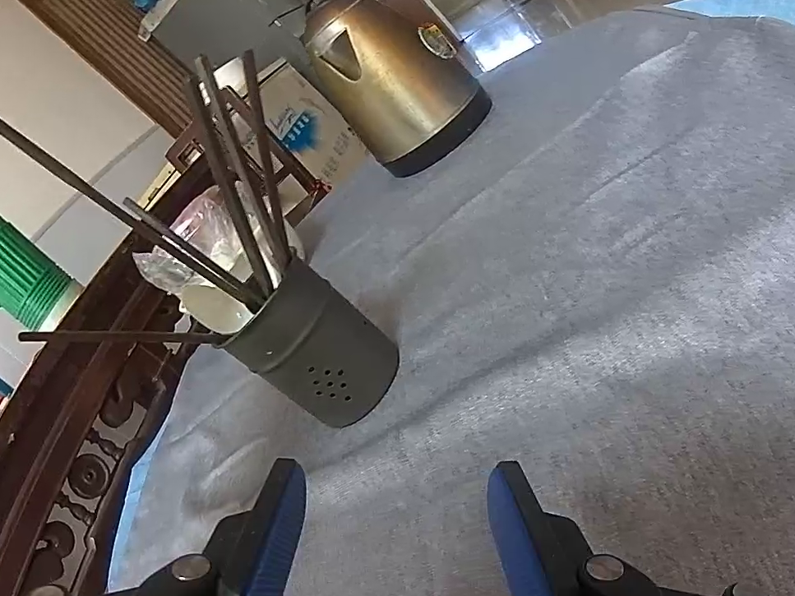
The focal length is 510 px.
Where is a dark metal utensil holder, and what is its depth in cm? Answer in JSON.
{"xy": [307, 342], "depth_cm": 29.1}
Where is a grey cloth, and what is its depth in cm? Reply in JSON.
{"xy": [718, 275], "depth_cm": 19.4}
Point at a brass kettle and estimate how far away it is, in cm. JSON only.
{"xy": [408, 101], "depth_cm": 49.4}
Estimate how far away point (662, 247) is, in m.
0.232
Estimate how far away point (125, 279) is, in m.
0.707
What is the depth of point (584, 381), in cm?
22.0
